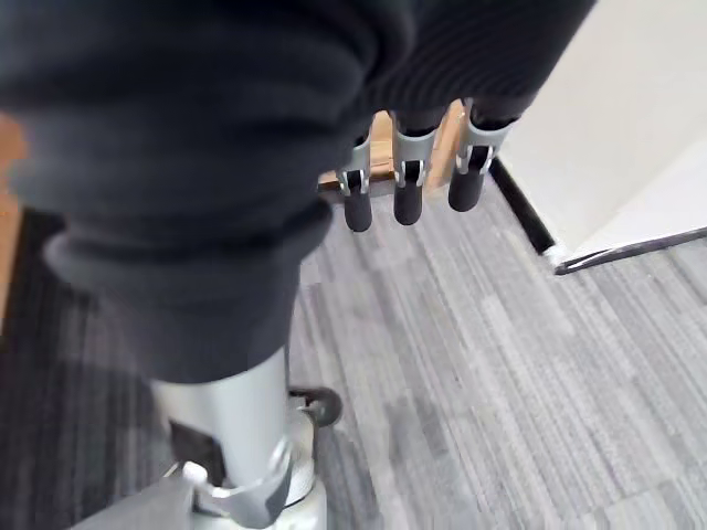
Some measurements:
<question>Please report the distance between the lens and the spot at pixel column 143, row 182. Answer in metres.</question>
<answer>approximately 0.064 metres</answer>
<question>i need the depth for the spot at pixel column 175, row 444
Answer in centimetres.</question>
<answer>approximately 14.1 centimetres</answer>
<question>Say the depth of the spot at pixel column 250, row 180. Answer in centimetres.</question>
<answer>approximately 6.7 centimetres</answer>
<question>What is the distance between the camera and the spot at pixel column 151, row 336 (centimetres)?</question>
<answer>approximately 10.1 centimetres</answer>
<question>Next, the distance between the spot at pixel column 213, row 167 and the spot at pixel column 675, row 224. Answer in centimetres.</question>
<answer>approximately 96.3 centimetres</answer>
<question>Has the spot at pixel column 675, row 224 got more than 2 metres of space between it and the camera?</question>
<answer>no</answer>
